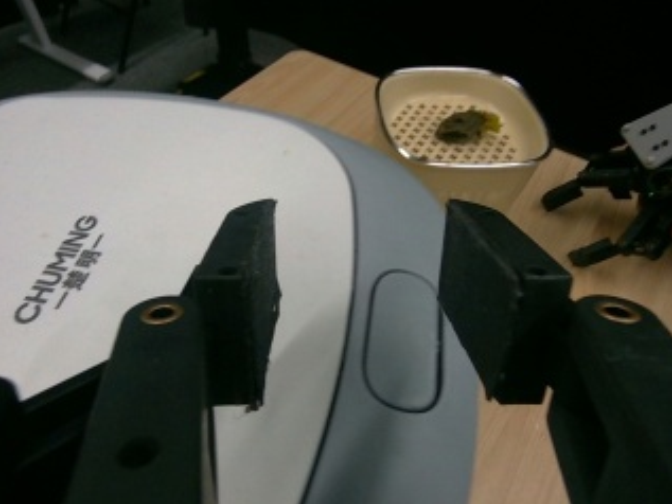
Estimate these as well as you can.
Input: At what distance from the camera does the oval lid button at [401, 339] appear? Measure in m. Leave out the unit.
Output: 0.122
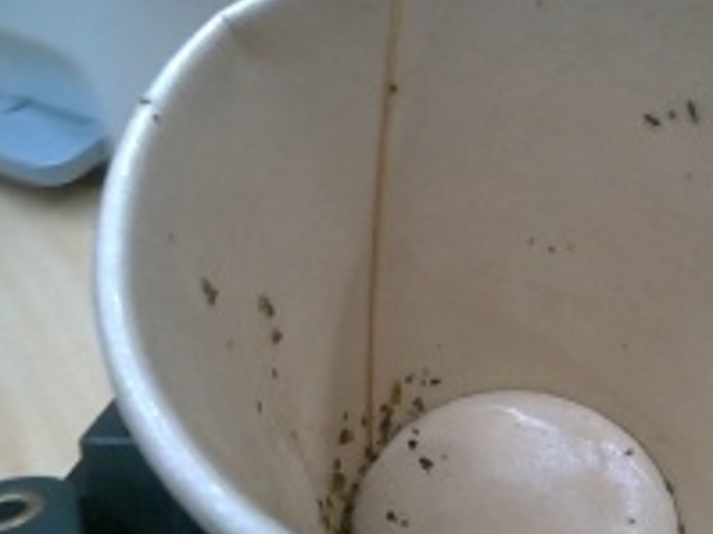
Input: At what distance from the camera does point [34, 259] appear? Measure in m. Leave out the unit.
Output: 0.355
